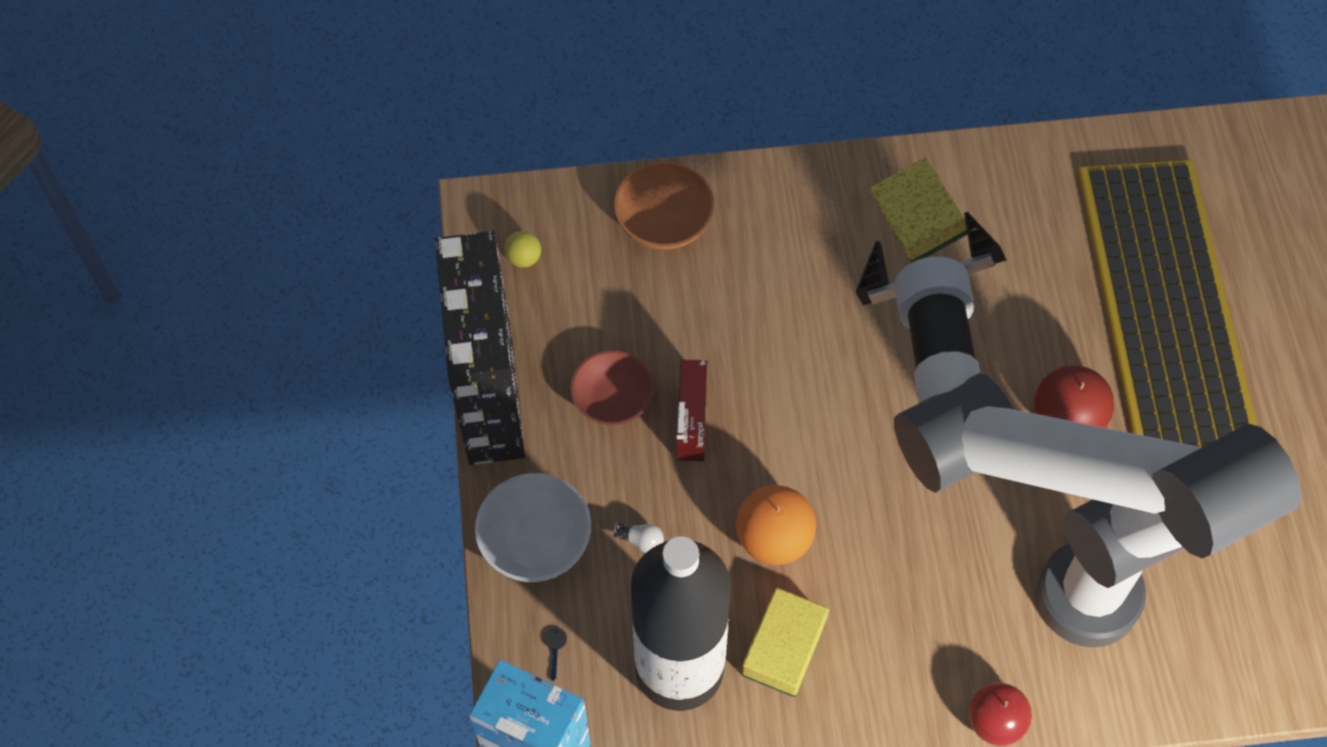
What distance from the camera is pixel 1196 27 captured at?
3.269 metres

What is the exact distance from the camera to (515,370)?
1.958 meters

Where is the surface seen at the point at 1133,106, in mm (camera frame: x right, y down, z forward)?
(814, -462, 3194)

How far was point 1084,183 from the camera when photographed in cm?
206.3

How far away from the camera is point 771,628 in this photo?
1.806 meters

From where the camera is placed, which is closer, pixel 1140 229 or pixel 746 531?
pixel 746 531

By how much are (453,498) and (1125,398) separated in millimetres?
1239

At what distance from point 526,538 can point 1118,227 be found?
29.11 inches

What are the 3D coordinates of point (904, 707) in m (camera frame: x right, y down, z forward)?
(0.236, 0.327, 1.806)

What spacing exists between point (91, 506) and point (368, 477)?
429mm

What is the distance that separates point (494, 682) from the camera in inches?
65.24

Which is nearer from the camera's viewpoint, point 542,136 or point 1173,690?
point 1173,690

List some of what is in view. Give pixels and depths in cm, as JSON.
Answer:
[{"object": "keyboard", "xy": [1165, 301], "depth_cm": 199.1}, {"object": "ball", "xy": [522, 248], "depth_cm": 200.0}]

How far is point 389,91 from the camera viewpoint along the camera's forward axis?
3214 millimetres

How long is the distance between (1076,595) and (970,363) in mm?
279

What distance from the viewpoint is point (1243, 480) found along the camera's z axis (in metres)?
1.445

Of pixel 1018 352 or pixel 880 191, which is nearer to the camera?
pixel 880 191

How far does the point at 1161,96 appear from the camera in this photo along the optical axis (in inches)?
126.11
